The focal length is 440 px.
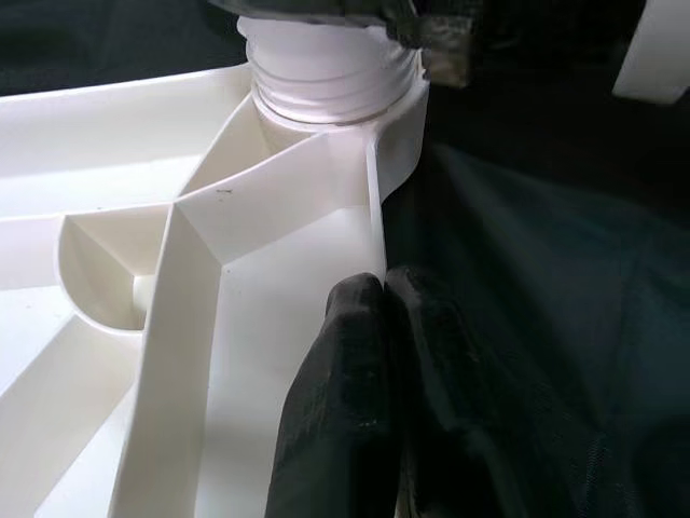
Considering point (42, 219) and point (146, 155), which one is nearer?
point (42, 219)

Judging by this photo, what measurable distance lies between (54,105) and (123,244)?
0.210 ft

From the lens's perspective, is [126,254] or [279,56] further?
[126,254]

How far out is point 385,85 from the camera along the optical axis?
0.127 metres

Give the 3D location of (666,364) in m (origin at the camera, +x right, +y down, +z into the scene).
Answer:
(0.088, 0.029, 0.121)

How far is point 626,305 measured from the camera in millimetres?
131

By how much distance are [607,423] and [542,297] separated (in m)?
0.039

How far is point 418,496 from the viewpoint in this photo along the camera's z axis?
0.063 m

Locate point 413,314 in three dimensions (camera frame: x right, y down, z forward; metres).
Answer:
(0.011, 0.009, 0.072)

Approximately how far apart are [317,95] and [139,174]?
12.0 cm

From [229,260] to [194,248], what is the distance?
0.017 m

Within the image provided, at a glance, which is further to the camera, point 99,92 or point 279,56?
point 99,92

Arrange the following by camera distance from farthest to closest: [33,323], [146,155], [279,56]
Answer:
[146,155], [33,323], [279,56]

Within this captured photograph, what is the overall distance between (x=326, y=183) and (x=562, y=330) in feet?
0.290

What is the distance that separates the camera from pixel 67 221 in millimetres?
145

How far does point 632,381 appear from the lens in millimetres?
119

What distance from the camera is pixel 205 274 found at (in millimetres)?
148

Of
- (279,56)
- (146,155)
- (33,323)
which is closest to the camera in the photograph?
(279,56)

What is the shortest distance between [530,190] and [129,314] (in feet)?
0.483

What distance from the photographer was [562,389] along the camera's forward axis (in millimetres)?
120

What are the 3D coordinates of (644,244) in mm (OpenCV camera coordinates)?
(96, -5, 142)

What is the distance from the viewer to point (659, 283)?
13.4cm

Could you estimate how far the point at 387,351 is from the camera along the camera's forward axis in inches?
2.67
